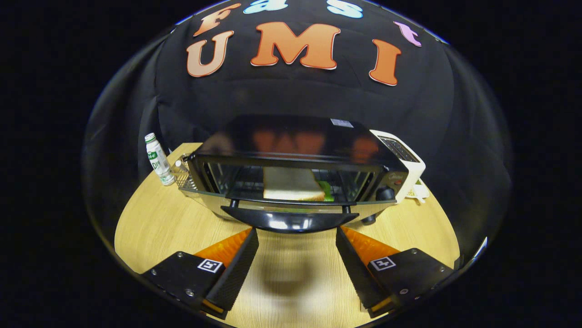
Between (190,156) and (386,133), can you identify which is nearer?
(190,156)

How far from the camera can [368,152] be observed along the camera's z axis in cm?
20.2

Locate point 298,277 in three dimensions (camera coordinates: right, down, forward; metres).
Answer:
(0.006, 0.218, 0.198)

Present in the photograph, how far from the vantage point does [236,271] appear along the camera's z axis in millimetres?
72

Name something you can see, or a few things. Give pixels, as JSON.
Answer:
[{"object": "glossy black toaster oven", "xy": [298, 171]}]

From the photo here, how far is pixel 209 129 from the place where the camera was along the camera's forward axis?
2.229 ft

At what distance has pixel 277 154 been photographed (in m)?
0.177

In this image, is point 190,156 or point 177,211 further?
point 177,211

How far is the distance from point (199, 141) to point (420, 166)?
3.295ft

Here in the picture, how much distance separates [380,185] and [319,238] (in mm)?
176

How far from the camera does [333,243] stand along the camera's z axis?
0.264 m

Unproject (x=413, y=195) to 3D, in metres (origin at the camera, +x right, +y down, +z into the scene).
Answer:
(0.396, 0.098, 0.374)

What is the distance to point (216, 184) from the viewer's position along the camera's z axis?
218mm

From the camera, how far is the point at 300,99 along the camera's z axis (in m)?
0.560

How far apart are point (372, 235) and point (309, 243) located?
15.2 cm

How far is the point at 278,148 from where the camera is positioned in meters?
0.189

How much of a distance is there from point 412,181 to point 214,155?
41.6 cm

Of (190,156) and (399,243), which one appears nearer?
(190,156)
